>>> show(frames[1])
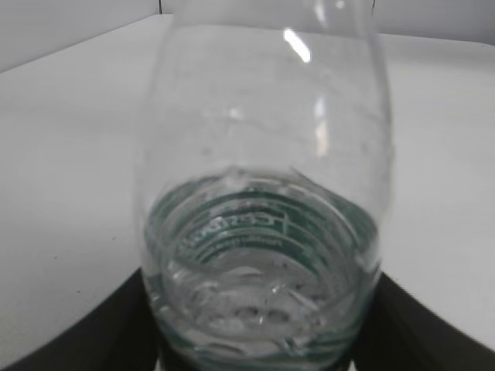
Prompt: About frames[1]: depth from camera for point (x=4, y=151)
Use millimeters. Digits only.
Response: 289

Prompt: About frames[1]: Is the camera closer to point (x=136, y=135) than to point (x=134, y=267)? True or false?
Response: False.

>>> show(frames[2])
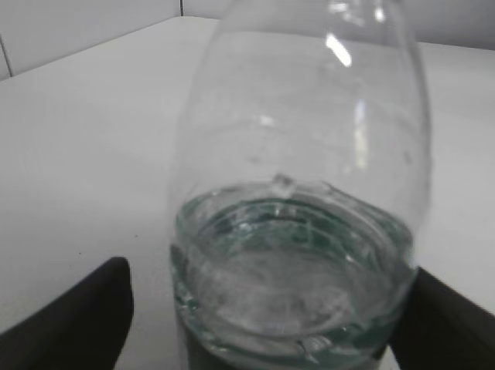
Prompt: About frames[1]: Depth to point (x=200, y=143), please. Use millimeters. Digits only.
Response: 313

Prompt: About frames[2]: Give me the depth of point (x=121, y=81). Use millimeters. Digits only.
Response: 433

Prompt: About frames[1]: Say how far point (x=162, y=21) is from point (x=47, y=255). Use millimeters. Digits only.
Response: 584

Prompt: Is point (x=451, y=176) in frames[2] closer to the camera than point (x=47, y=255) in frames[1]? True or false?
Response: False.

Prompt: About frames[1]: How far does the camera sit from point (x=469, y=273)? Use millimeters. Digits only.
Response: 201

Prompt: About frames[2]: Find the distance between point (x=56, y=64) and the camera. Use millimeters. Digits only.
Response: 472

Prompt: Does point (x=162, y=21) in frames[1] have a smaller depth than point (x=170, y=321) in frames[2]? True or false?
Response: False.

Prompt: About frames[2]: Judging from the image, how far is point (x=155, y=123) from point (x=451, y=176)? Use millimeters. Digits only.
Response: 246

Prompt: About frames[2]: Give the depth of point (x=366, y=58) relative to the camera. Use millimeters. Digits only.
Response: 528

